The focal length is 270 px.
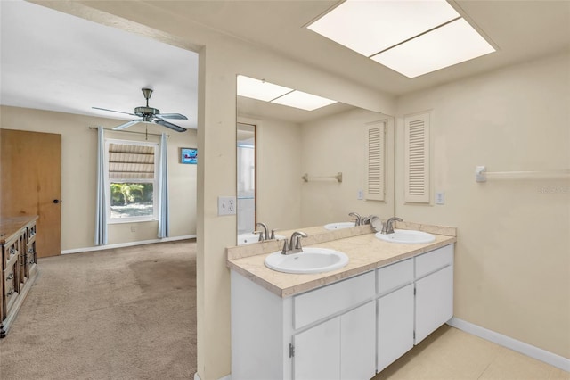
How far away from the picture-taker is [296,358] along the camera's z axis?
129 cm

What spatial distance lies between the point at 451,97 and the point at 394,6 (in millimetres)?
1364

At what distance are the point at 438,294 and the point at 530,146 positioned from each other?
1323mm

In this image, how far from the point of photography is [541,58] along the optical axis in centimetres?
197

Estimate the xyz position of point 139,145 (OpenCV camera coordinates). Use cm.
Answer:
(-303, -92, 567)

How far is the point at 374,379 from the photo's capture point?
180 centimetres

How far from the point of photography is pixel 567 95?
1871mm

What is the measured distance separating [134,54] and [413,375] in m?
3.53

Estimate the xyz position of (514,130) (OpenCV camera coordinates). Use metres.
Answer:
(1.76, -0.45, 2.09)

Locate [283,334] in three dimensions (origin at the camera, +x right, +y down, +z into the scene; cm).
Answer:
(-1, 67, 126)

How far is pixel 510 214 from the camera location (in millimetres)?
2123

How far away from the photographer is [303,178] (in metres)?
2.28

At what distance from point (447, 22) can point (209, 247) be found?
75.7 inches

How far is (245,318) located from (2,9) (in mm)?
2681

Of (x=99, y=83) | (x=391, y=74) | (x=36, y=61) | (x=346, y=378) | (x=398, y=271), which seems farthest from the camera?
(x=99, y=83)

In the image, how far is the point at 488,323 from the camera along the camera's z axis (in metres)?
2.27

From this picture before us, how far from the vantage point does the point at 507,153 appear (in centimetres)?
212

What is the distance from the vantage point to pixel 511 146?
2.11 m

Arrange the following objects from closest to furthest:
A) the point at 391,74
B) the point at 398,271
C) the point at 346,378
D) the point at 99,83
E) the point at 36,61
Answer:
the point at 346,378 < the point at 398,271 < the point at 391,74 < the point at 36,61 < the point at 99,83

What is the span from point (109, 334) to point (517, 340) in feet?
10.8

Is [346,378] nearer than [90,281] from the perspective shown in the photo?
Yes

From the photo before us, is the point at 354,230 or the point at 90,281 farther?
the point at 90,281

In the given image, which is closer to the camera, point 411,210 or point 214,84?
point 214,84
